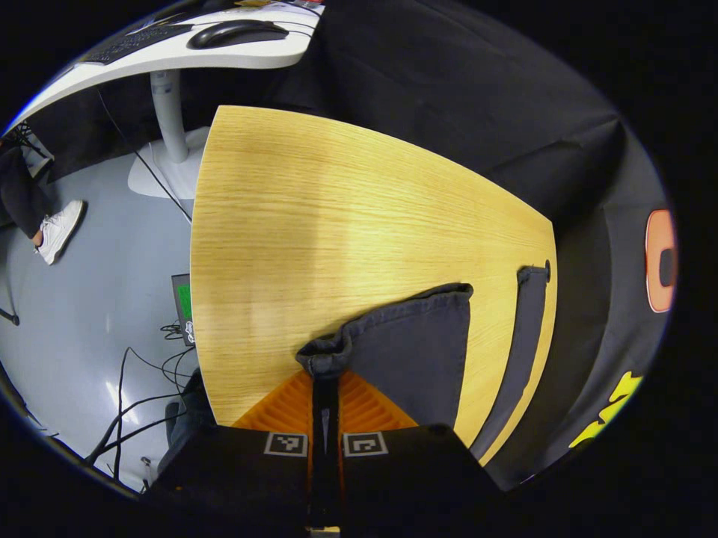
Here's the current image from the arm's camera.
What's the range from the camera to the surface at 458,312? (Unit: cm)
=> Roughly 18.8 centimeters
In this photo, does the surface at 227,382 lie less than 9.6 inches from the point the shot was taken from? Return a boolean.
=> True
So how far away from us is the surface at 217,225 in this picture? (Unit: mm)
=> Roughly 110 millimeters
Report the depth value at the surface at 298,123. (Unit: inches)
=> Roughly 5.5 inches
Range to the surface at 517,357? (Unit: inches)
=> Roughly 10.9 inches
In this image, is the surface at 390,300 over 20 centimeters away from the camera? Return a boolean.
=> False
